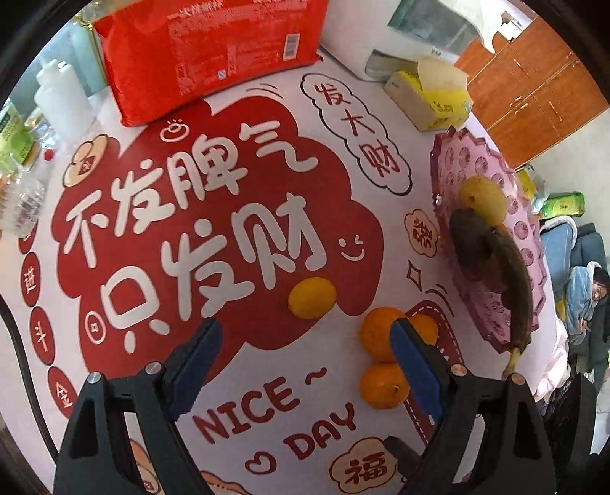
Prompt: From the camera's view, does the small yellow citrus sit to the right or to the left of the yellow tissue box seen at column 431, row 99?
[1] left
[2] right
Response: [1] left

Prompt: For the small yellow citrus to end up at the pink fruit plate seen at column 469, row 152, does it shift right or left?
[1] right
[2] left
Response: [1] right

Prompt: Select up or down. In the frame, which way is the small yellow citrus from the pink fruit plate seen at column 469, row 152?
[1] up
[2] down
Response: [2] down

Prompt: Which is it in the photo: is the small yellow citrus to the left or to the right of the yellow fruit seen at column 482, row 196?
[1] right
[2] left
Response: [2] left

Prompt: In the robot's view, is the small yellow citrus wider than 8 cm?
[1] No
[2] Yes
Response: [1] No

